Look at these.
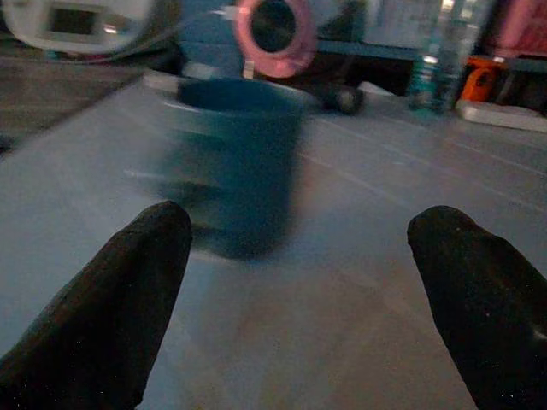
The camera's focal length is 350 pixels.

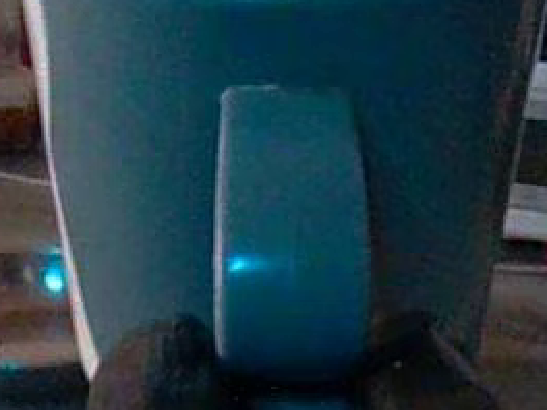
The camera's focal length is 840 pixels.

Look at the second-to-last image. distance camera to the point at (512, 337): 2.4 inches
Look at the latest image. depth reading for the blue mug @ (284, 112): 3.7 inches
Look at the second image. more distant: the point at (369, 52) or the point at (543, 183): The point at (543, 183)
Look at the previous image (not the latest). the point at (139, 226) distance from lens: 3.2 inches
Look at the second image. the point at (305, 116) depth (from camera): 3.7 inches
